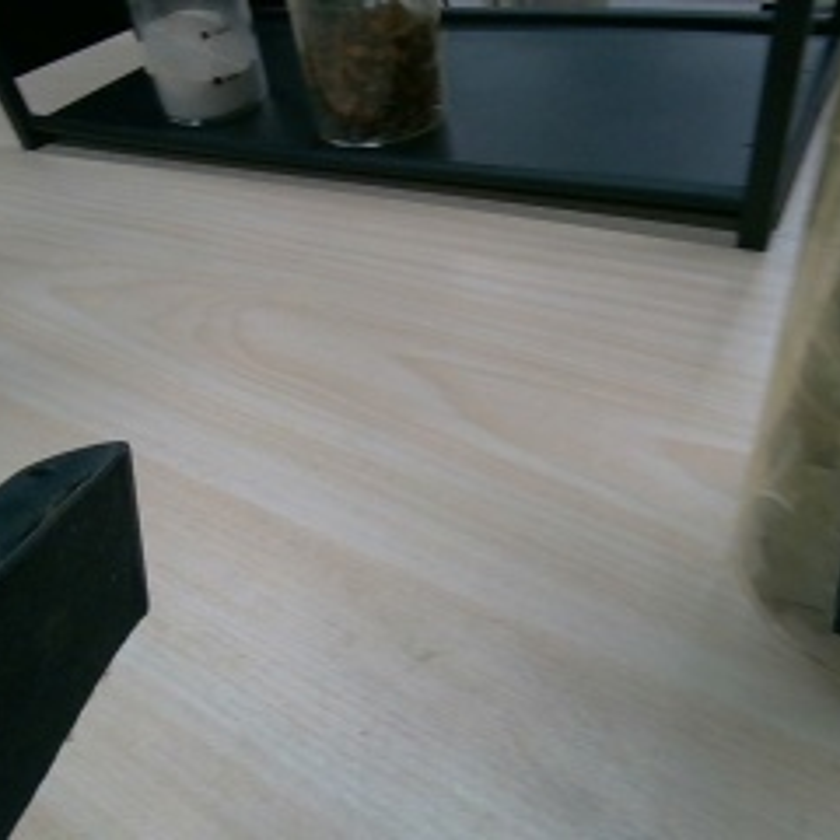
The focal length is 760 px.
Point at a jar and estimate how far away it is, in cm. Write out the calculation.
Pixel: (369, 40)
Edges: (302, 73), (439, 73)
Size in pixels = 439 - 302 = 137 px
Real size ~ 6.1 cm
Distance = focal length * real size / size in pixels = 760 * 6.1 / 137 = 33.8 cm
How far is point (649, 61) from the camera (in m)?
0.379
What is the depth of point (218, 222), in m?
0.330
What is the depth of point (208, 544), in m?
0.196
